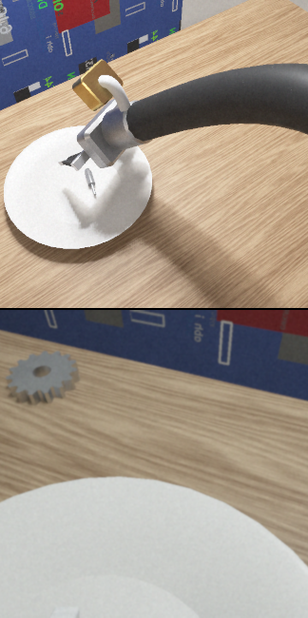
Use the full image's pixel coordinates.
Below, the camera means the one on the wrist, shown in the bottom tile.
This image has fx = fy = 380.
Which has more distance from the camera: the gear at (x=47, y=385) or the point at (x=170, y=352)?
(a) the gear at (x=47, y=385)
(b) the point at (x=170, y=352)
(b)

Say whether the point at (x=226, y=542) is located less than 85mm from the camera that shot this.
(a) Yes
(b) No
(b)

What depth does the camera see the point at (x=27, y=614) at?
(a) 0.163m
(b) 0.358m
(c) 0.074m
(a)

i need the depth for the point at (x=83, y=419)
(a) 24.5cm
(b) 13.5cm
(a)

